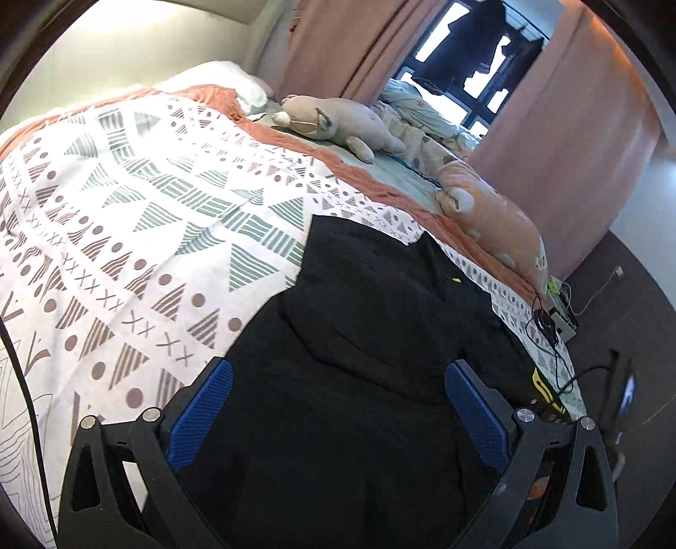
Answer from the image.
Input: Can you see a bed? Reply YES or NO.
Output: YES.
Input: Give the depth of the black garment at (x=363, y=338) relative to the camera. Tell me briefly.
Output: It's roughly 288 millimeters from the lens.
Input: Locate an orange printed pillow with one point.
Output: (x=494, y=215)
